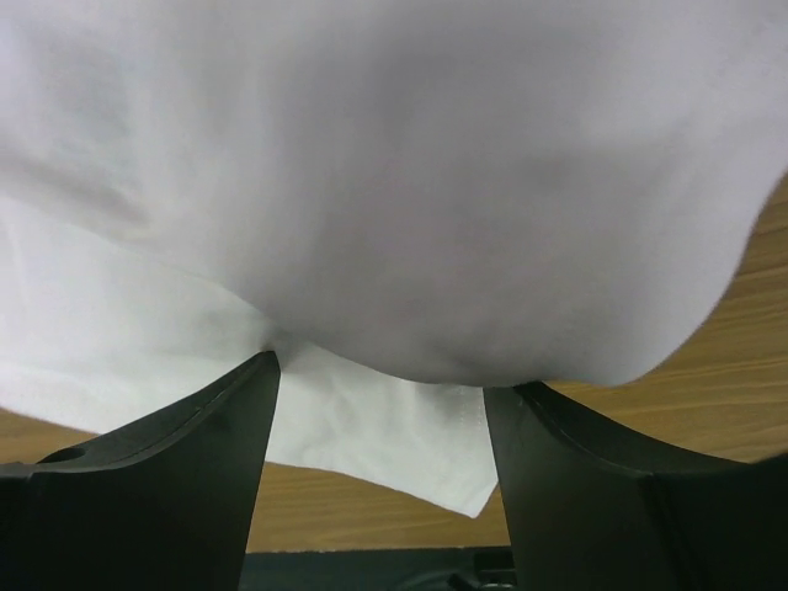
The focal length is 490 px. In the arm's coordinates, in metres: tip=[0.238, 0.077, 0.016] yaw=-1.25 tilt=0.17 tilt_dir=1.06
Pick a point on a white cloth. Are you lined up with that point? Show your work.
White cloth: at (447, 191)
Spot straight below the gripper: (377, 360)
Offset right in the image ≈ 0.017 m
Offset up in the image ≈ 0.059 m
Image right, in the arm's axes = (cos(yaw), sin(yaw)) = (cos(-1.25), sin(-1.25)) = (0.315, -0.949)
Image up, in the arm's axes = (-sin(yaw), cos(yaw)) = (0.949, 0.315)
Move = offset right · image right + offset up · image up = 0.017 · (0.315, -0.949) + 0.059 · (0.949, 0.315) = (0.061, 0.002) m
New position = tip + move = (0.238, 0.077) + (0.061, 0.002) = (0.299, 0.079) m
Distance to move = √(0.061² + 0.002²) = 0.061 m
Lined up (within 0.02 m)? 0.061 ≥ 0.02, so no
